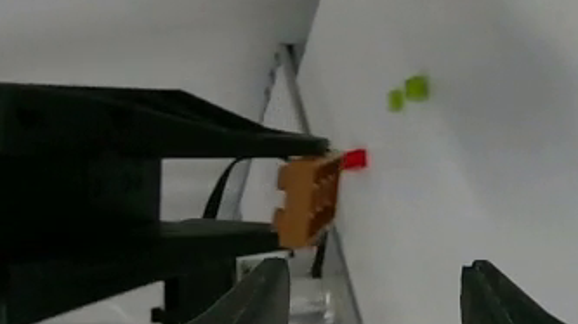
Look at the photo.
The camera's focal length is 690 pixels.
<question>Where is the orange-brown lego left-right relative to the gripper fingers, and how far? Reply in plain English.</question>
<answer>1.0 inches left, roughly.</answer>
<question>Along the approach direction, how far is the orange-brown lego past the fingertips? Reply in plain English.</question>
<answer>3.0 inches in the pointing direction.</answer>
